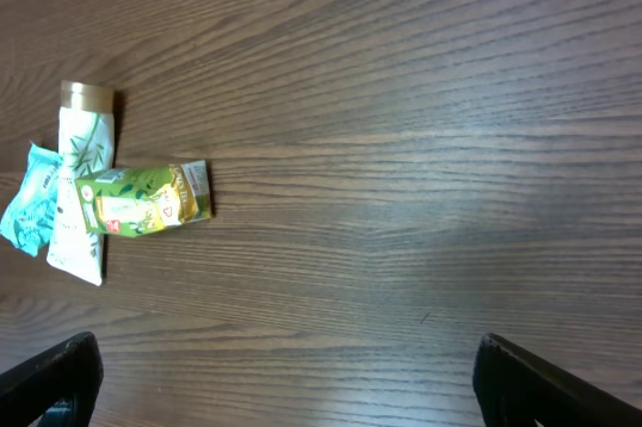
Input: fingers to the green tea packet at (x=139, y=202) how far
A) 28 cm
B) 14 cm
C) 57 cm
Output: A
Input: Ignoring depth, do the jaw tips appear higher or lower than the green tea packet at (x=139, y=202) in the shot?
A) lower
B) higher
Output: A
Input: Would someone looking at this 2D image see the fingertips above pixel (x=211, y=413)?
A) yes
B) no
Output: A
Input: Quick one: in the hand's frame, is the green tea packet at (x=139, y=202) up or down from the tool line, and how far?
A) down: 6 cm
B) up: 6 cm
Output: A
